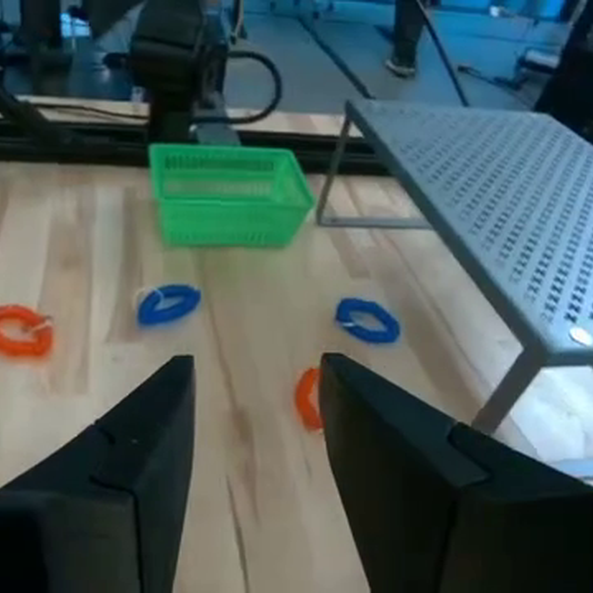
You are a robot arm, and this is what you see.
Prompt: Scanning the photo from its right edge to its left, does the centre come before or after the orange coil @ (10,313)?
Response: before

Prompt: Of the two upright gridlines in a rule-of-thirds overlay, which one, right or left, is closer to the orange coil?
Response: left

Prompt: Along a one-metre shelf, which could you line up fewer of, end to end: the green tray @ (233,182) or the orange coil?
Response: the green tray

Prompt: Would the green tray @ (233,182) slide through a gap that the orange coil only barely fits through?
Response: no

